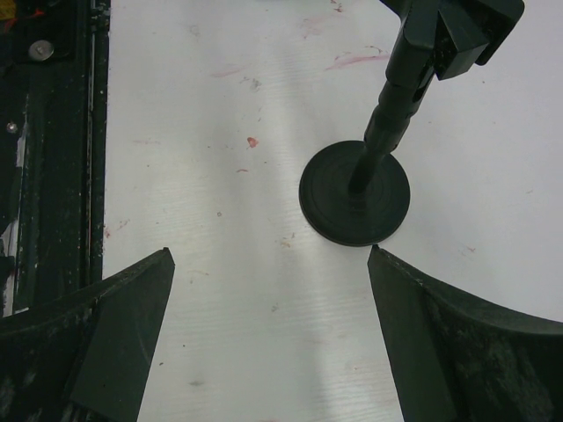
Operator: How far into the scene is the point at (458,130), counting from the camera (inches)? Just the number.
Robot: 14.7
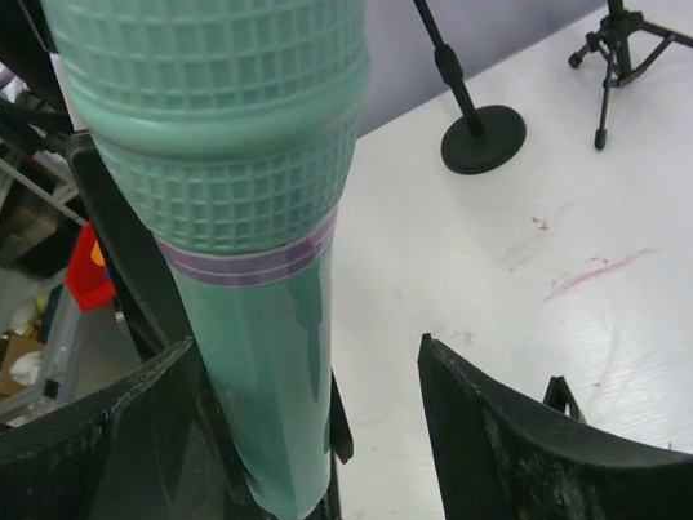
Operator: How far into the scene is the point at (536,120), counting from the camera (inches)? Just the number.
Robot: 25.8
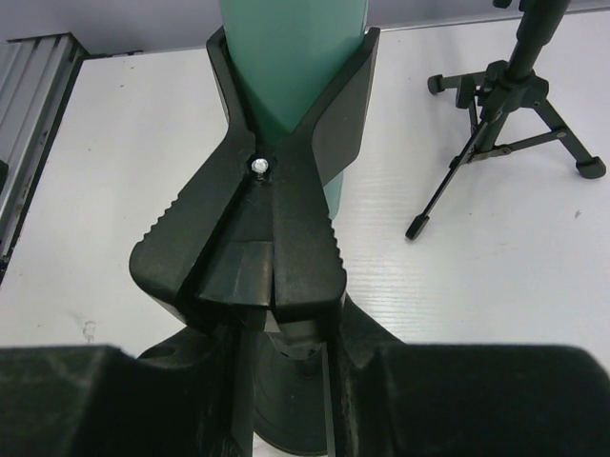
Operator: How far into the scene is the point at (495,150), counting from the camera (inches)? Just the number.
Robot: 11.7
